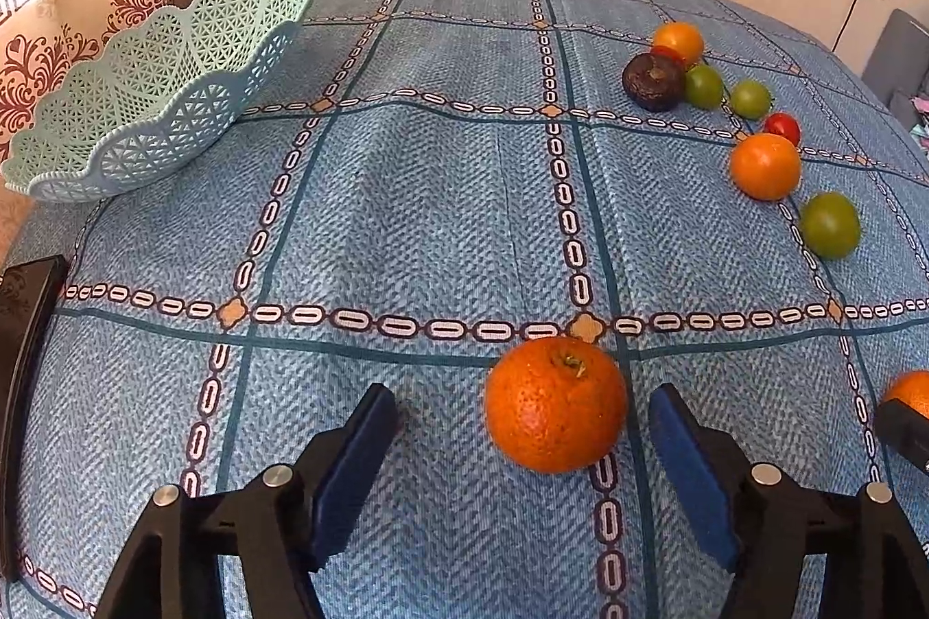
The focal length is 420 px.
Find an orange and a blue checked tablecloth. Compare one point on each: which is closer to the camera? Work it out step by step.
Orange: pixel (556, 403), depth ≈ 9.6 cm
Blue checked tablecloth: pixel (420, 216), depth ≈ 16.3 cm
Compare the depths: 9.6 < 16.3
Answer: orange
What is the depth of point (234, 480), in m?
0.094
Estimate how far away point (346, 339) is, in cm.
12.7
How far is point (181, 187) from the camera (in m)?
0.154
